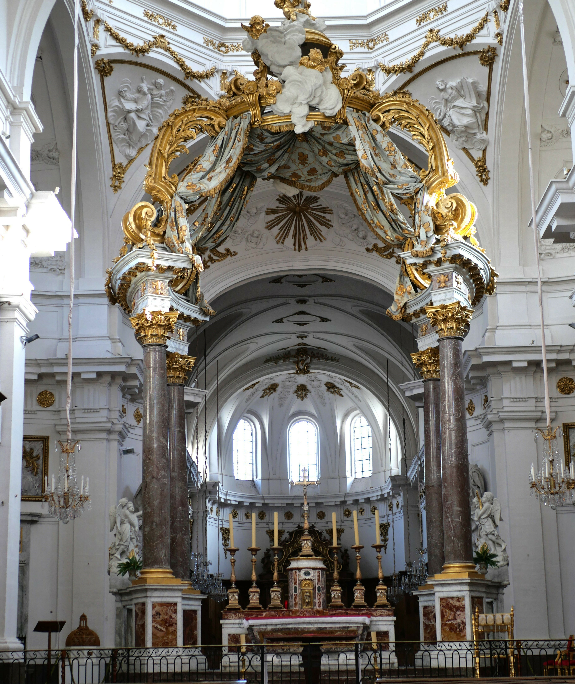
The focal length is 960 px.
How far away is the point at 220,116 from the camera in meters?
12.2

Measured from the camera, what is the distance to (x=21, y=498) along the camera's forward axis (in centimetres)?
1537

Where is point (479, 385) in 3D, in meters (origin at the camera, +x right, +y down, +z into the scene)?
(3.38, 0.77, 16.88)

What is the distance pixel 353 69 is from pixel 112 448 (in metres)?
7.80

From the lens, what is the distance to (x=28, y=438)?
52.1 ft

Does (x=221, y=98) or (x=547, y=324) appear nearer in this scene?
(x=221, y=98)

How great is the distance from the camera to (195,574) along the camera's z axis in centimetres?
2311

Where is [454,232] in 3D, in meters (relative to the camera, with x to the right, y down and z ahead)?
(2.04, -1.33, 11.73)

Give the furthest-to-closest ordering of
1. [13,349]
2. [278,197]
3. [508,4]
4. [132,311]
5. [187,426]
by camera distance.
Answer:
[187,426], [278,197], [508,4], [132,311], [13,349]

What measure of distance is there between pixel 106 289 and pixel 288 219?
8126mm

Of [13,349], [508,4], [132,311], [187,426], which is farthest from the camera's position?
[187,426]

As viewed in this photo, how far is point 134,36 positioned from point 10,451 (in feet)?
27.9

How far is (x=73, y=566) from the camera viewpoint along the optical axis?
1545 centimetres

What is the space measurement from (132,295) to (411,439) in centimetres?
1663

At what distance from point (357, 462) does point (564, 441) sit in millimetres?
16801

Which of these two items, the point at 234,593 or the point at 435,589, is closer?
the point at 435,589

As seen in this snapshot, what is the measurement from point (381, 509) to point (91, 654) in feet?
67.2

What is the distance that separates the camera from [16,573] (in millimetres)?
10194

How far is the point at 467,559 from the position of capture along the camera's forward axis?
10.9 metres

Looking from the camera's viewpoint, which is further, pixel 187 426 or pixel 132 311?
pixel 187 426

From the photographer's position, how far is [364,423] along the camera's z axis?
3210 centimetres

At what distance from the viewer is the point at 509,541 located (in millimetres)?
15372

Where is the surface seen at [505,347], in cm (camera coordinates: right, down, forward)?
(362, 10, 1595)
